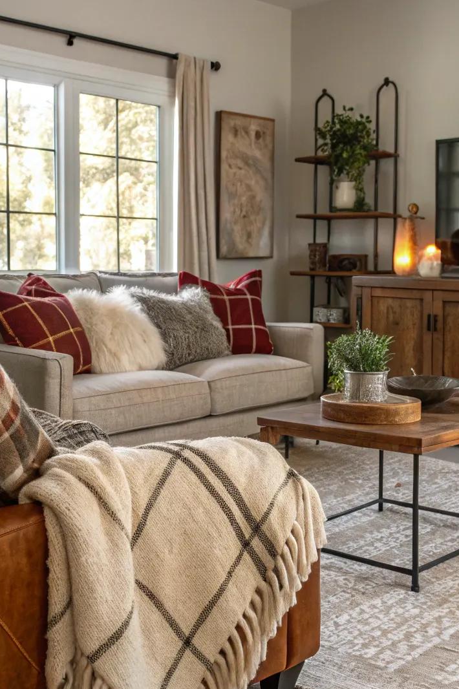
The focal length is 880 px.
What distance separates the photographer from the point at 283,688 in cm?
186

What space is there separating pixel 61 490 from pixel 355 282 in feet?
13.1

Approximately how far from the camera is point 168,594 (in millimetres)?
1523

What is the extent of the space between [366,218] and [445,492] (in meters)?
2.69

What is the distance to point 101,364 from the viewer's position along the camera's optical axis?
3791mm

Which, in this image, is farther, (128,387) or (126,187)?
(126,187)

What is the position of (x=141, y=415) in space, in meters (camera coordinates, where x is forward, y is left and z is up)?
(3.61, 0.36, -0.29)

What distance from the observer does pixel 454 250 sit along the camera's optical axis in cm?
516

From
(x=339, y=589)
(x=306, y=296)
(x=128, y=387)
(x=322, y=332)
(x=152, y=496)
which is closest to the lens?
(x=152, y=496)

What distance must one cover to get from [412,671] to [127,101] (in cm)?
415

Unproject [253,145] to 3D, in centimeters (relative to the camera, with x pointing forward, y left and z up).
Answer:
(600, -16, 135)

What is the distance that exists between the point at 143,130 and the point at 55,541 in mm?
4437

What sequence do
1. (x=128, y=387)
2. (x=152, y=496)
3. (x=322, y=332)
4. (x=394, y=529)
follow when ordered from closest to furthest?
(x=152, y=496), (x=394, y=529), (x=128, y=387), (x=322, y=332)

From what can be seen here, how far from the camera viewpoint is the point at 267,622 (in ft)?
5.34

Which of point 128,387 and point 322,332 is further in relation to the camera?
point 322,332

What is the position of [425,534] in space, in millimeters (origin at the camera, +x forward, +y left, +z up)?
(3010, -667, -648)

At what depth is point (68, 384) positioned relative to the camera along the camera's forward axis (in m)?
3.29

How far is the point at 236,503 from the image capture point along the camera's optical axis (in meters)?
1.62

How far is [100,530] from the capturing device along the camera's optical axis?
4.63 ft

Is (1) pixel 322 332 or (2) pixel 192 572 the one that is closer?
(2) pixel 192 572

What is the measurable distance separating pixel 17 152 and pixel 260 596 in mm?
3768

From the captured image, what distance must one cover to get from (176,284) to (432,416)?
7.16ft

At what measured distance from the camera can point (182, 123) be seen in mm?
5496
